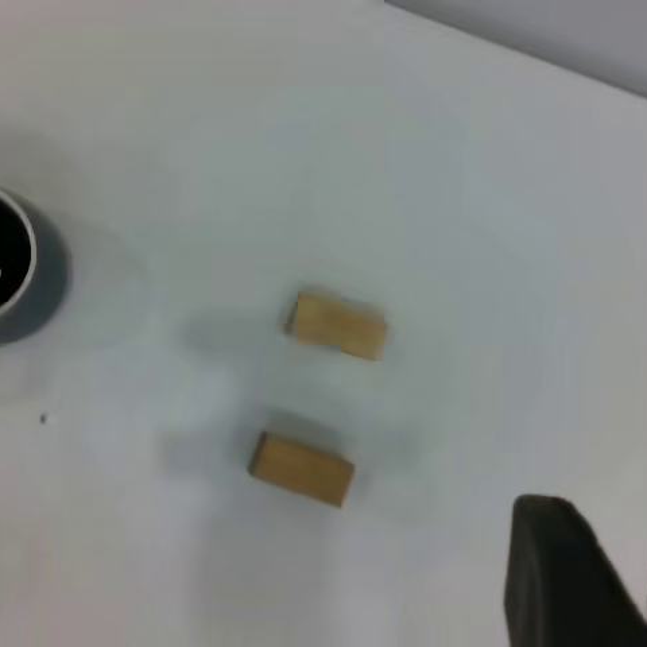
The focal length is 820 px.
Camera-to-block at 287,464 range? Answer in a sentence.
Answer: The distance between the lens and the block at 287,464 is 509 mm.
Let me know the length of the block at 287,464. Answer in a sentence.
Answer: A ruler laid along the block at 287,464 would read about 62 mm.
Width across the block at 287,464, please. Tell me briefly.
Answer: The block at 287,464 has a width of 28 mm.
